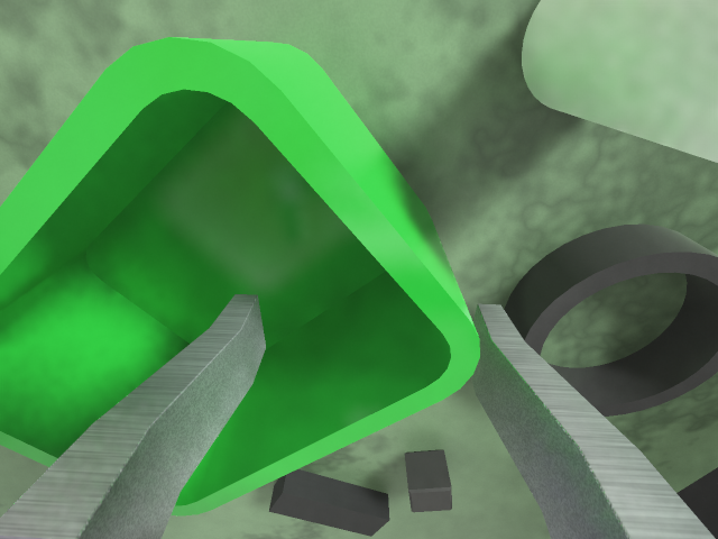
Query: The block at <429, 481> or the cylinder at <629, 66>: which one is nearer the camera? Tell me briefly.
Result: The nearer one is the cylinder.
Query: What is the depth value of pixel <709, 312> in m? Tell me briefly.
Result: Roughly 0.158 m from the viewpoint.
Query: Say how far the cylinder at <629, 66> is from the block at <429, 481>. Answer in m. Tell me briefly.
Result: Around 0.224 m.
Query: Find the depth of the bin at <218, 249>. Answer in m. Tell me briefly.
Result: About 0.156 m from the camera.
